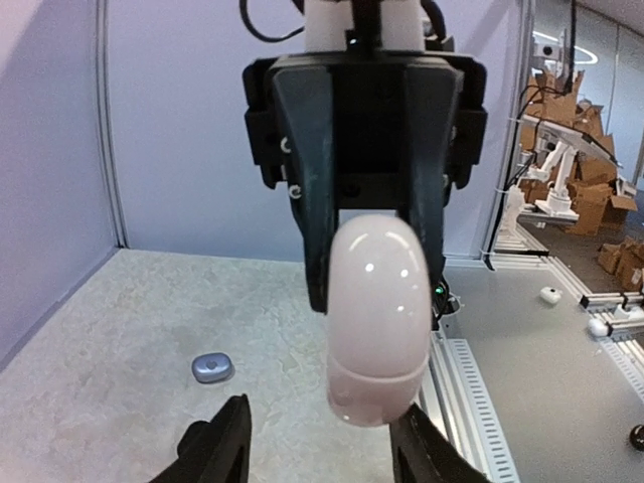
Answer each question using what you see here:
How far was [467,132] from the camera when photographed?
134 millimetres

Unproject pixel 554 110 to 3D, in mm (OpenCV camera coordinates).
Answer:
(2619, -1411, 3018)

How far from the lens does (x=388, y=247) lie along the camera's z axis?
62 mm

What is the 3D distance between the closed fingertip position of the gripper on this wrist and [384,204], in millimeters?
93

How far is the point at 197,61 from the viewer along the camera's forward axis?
69.2 cm

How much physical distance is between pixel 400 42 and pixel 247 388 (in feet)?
1.586

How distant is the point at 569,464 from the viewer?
320 millimetres

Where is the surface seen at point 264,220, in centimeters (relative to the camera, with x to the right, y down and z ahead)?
(-13.8, -4.1, 85.2)

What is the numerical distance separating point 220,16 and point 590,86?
4.386 meters

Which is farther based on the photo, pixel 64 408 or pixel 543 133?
pixel 543 133

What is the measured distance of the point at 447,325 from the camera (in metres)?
0.619

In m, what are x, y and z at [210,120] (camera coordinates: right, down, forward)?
(-0.256, -0.275, 0.750)

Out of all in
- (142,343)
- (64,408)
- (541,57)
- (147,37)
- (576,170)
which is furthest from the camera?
(576,170)

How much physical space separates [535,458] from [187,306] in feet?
2.165

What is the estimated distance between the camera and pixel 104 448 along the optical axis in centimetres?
33.5

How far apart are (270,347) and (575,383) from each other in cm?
55.3

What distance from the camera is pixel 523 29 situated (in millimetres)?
602

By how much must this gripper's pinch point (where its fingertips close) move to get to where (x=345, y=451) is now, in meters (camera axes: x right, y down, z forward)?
(0.033, 0.223, 0.289)

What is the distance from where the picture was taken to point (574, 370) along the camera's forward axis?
1.588 ft

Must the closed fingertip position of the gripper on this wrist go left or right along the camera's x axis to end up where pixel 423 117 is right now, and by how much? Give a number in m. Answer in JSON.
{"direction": "right", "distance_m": 0.030}

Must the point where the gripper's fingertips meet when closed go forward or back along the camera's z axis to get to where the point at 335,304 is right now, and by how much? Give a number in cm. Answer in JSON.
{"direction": "back", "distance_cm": 3.2}

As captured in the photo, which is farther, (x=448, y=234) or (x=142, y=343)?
(x=448, y=234)

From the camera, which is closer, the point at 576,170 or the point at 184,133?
the point at 184,133

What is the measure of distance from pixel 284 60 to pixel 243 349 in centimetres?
51.2

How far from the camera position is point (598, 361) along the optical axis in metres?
0.494

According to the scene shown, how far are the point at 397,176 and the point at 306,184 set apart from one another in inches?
2.56

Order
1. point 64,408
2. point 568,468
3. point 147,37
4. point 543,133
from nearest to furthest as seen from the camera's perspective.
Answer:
point 568,468
point 64,408
point 147,37
point 543,133
